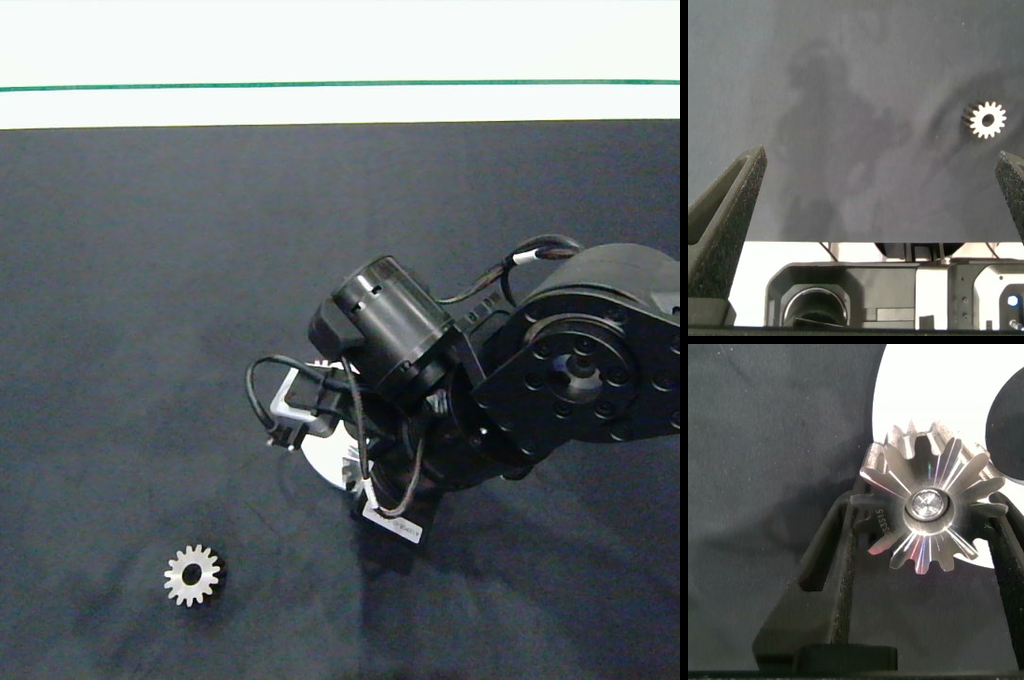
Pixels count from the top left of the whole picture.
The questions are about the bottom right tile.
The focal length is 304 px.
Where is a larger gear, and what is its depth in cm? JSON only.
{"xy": [930, 511], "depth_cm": 10.2}
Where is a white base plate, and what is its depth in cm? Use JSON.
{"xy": [981, 400], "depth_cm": 11.4}
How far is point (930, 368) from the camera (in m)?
0.108
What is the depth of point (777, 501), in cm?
13.6
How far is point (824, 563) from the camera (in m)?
0.089
